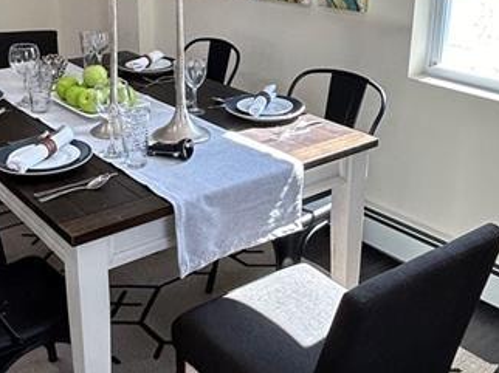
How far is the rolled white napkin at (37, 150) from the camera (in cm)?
184.8
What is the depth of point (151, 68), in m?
2.799
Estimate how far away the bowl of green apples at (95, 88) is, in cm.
231.7
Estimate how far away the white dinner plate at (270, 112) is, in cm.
227.3
